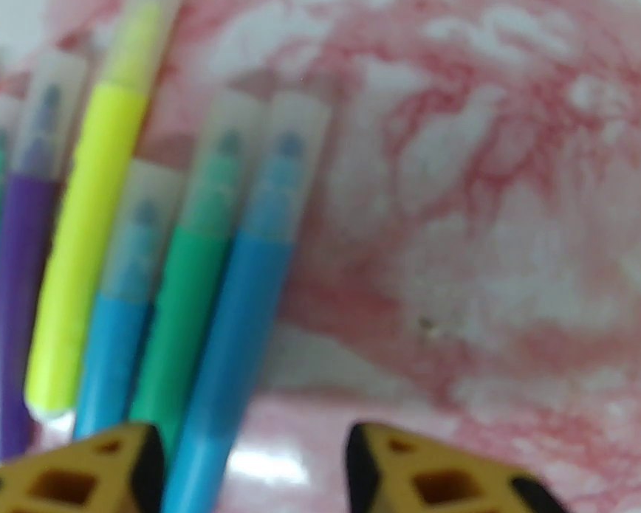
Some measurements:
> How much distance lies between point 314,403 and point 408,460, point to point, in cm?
It's about 6.1 cm.
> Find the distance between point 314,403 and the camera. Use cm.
Somewhere near 13.5 cm.
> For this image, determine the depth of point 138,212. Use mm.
The depth is 118 mm.
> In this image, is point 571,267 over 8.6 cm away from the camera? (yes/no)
Yes.
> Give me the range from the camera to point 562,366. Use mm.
137 mm from the camera.
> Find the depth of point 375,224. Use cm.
Estimated at 13.0 cm.
